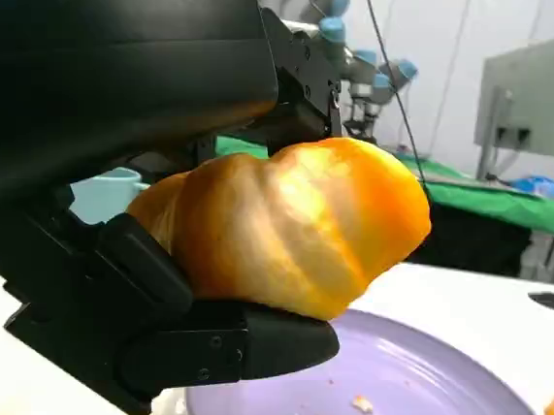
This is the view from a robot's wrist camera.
Operator: Who's farther from the camera here, the point at (35, 381) or the point at (469, 326)?
Robot: The point at (469, 326).
Operator: Are the camera and the point at (510, 401) more than 350 millimetres apart?
Robot: No.
Operator: Estimate how far from the lens the point at (454, 8) is. Roughly is fine.
Robot: 1889 millimetres.
Operator: What's the range from the camera to the point at (356, 1)? Roughly is fine.
Robot: 1883 millimetres.
Operator: Find the real distance, not the image one, between the point at (454, 8) and the point at (523, 95). Roughly is fine.
Robot: 914 millimetres.
Operator: how far away is the point at (529, 242) from the camera in this shot
Roughly is fine.
Robot: 787 millimetres.
Operator: How far into the scene is the point at (523, 95), counting from the camera? Roughly is fine.
Robot: 1235 millimetres.
